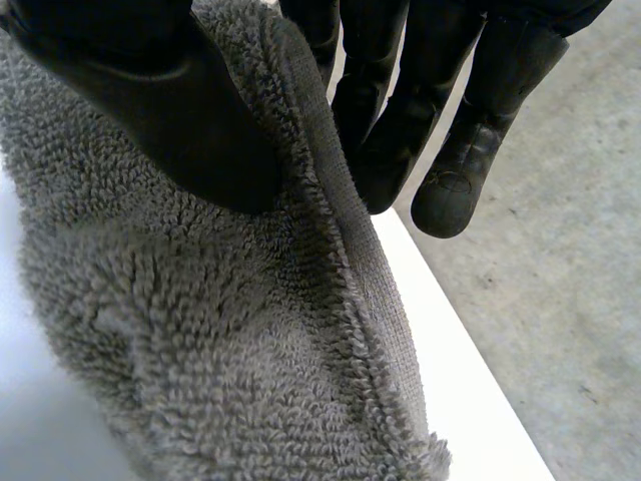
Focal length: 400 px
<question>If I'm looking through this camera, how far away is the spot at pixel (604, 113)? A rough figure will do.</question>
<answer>approximately 57cm</answer>
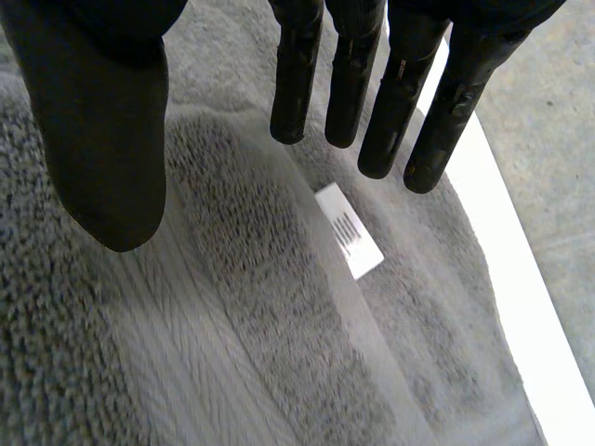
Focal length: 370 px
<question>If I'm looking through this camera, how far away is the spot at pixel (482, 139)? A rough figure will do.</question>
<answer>approximately 60cm</answer>
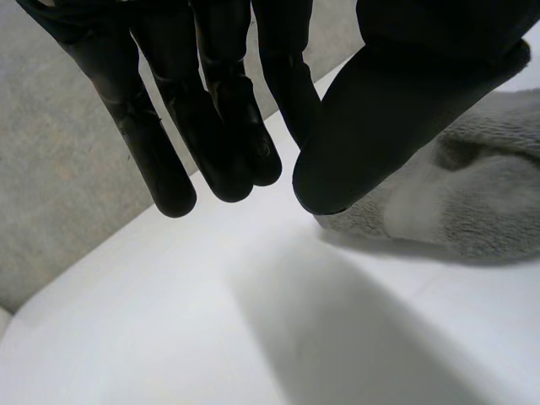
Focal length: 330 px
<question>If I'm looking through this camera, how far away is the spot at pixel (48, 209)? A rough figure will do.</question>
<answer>approximately 60cm</answer>
